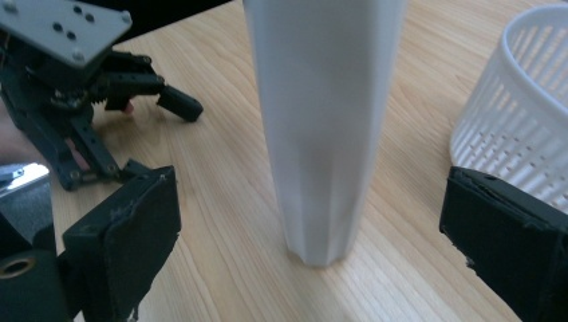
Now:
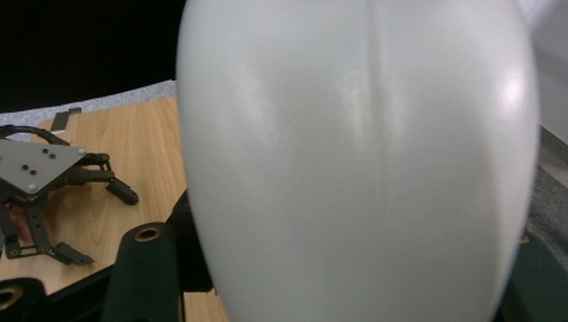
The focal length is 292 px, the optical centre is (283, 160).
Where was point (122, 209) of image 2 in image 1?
[184, 129]
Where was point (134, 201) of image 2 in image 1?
[197, 113]
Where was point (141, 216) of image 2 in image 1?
[211, 130]
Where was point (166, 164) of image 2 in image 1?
[217, 75]
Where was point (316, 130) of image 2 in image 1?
out of view
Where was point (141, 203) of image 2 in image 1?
[204, 116]
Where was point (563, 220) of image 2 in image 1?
out of view
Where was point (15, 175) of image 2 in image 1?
[48, 36]
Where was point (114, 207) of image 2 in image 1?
[173, 129]
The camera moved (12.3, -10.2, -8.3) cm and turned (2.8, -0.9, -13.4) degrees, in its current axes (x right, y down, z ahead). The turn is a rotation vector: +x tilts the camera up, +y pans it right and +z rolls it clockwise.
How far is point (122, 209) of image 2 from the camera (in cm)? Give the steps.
Same point in image 1: (184, 129)
Lens distortion: small
With the camera's turn undone = (184, 129) rotated by (-2.8, 0.9, 13.4) degrees = (198, 122)
Parallax in y = 122 - 209 = -87 px
Pixels from centre = 122 - 160 = -38 px
Depth = (focal length * move down - pixels from centre * move ahead) / parallax = (292 * (-10.2) - (-38) * (-8.3)) / (-87) = (-2978.4 - 315.4) / (-87) = -3293.8 / (-87) = 37.9 cm
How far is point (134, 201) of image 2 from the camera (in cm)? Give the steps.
Same point in image 1: (197, 113)
Lens distortion: small
With the camera's turn undone = (197, 113) rotated by (-2.8, 0.9, 13.4) degrees = (214, 110)
Parallax in y = 110 - 201 = -91 px
Pixels from centre = 110 - 160 = -50 px
Depth = (focal length * move down - pixels from centre * move ahead) / parallax = (292 * (-10.2) - (-50) * (-8.3)) / (-91) = (-2978.4 - 415) / (-91) = -3393.4 / (-91) = 37.3 cm
